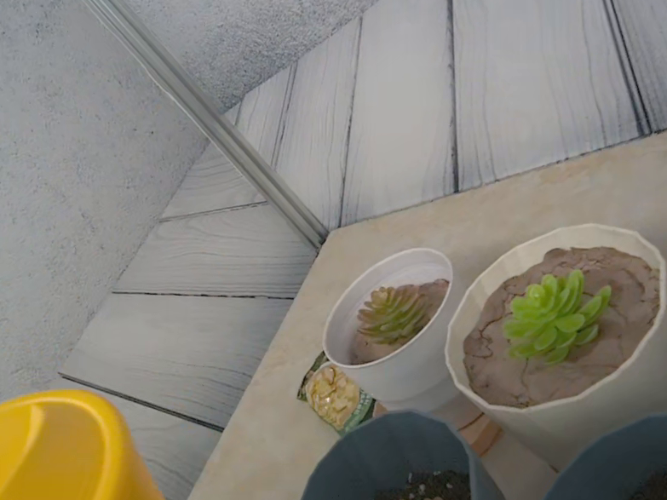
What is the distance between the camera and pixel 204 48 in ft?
2.823

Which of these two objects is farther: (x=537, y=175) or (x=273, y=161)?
(x=273, y=161)

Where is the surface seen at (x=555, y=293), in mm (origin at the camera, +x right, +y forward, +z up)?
(133, 374, -26)

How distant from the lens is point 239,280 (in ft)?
2.957

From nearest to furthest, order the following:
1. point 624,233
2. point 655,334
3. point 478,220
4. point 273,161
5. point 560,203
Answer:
point 655,334 → point 624,233 → point 560,203 → point 478,220 → point 273,161

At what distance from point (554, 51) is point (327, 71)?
0.286m

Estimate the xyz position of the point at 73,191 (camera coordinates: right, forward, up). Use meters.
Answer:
(-0.371, 0.770, 0.076)

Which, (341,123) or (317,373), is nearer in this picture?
(317,373)

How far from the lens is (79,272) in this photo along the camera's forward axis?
759 mm

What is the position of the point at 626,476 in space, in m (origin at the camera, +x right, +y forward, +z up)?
(0.143, 0.306, -0.106)

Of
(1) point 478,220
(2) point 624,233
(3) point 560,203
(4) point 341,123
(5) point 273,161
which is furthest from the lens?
(5) point 273,161

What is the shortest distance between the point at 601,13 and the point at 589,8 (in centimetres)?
1.1

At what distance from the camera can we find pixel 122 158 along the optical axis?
826 millimetres

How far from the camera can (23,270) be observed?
710mm

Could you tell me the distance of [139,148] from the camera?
84.7cm

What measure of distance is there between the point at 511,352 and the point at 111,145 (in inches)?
25.56

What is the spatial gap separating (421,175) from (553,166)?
186 millimetres

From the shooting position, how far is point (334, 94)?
31.83 inches

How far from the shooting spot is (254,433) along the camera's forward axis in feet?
2.386

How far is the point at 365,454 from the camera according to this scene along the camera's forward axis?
1.393ft

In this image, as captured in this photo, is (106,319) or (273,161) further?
(273,161)

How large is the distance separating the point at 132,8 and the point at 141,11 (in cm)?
1.6

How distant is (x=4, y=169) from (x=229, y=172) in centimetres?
34.7
